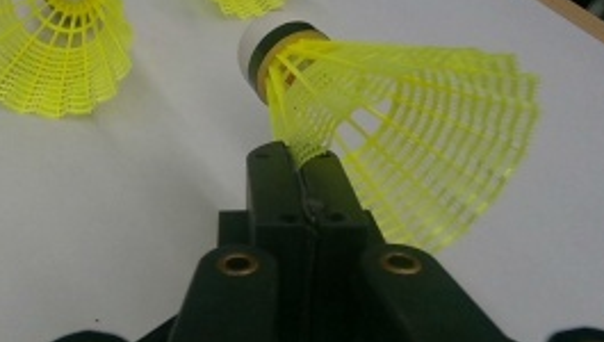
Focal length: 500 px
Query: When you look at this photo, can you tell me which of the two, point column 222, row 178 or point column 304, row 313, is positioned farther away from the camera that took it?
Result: Point column 222, row 178, it's more distant.
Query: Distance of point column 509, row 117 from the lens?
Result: The depth is 11.6 cm.
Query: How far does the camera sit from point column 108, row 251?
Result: Its depth is about 15.4 cm.
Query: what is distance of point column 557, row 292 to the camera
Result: That's 20.8 cm.
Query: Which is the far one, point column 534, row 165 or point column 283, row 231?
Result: Point column 534, row 165.
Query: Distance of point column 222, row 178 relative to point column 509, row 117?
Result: Straight line: 10.5 cm.
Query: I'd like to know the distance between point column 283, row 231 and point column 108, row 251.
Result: I'd say 9.7 cm.
